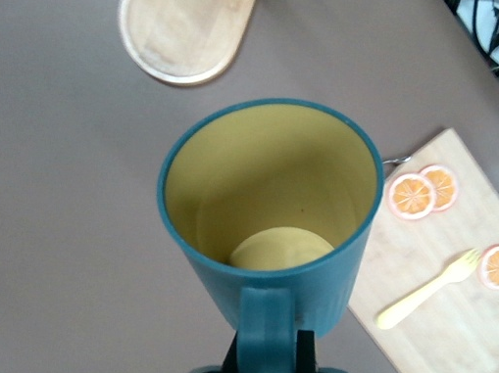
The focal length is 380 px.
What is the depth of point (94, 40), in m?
0.434
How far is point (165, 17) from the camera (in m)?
0.433
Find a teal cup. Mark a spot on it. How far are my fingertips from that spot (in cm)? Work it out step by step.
Where the fingertips would meet: at (274, 366), depth ≈ 16.4 cm
Teal cup: at (275, 249), depth ≈ 22.4 cm
Forward = object depth - fingertip depth = 22.4 - 16.4 = 6.0 cm
Right of the fingertips ≈ -0.3 cm
Down from the fingertips ≈ -4.7 cm
Total distance = √(forward² + right² + down²) = √(6.0² + (-0.3)² + (-4.7)²) = 7.6 cm
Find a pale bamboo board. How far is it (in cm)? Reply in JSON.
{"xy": [472, 307], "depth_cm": 50.0}
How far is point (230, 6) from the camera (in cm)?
44.0
